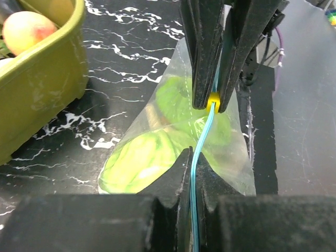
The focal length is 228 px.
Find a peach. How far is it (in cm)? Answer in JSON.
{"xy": [28, 28], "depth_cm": 31.2}
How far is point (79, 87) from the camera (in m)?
0.356
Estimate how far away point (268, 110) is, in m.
0.477
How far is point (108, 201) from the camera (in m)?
0.035
